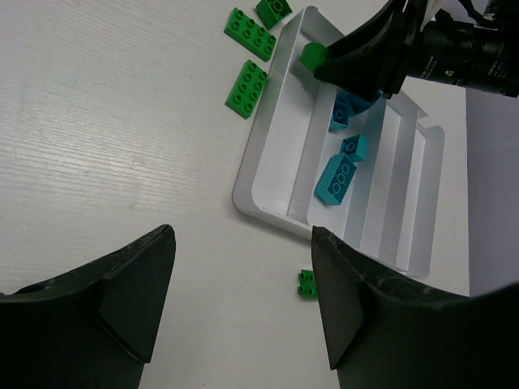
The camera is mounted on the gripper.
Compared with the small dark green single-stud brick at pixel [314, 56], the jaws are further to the left in the image.
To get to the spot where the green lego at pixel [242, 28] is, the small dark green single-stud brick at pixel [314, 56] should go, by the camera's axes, 9 cm to the left, 2 cm up and 2 cm back.
